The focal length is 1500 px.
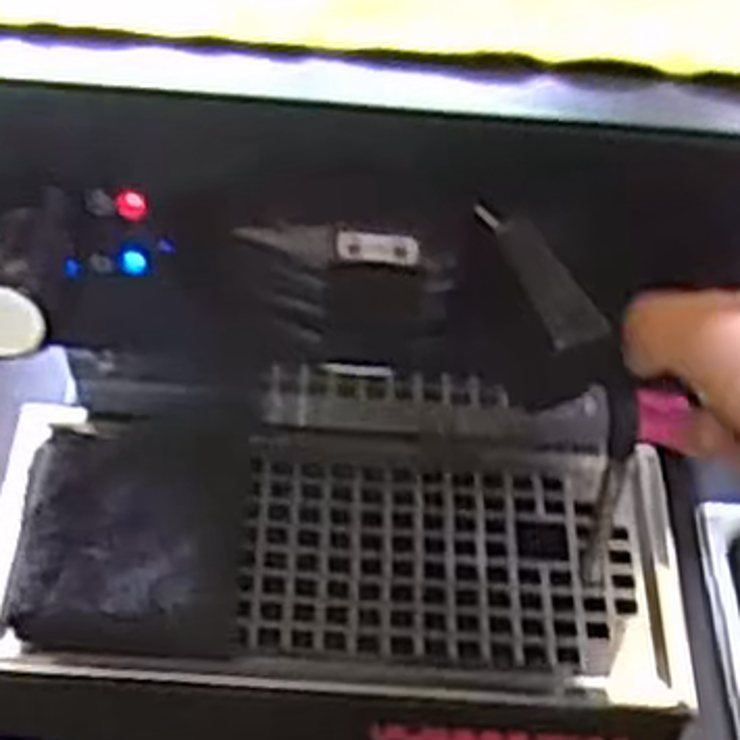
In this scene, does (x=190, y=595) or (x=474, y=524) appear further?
(x=474, y=524)

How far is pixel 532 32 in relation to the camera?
0.52 m

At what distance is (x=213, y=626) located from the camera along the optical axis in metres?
0.67

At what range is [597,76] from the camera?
1.696 feet

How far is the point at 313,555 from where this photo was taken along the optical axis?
0.71 metres

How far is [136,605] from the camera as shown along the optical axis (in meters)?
0.66

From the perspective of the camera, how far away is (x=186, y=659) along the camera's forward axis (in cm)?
67.4

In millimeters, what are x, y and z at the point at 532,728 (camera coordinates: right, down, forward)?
(74, 164, 681)

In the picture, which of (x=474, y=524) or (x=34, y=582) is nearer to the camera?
(x=34, y=582)

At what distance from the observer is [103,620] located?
2.172ft

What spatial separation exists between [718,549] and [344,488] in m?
0.23

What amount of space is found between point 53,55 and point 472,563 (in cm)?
33.3

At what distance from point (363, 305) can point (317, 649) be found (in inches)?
7.18

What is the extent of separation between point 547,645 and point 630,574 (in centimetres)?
6.5

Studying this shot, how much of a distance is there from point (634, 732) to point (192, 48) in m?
0.38

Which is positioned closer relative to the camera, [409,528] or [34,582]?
[34,582]

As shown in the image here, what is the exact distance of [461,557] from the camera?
721 millimetres

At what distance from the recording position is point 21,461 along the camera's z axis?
2.440 feet

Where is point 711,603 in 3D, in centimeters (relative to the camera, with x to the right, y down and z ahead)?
(18.9, 13.0, 83.0)

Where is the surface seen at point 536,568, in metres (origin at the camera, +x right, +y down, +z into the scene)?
(0.080, 0.096, 0.721)

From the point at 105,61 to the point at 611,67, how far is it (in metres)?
0.17
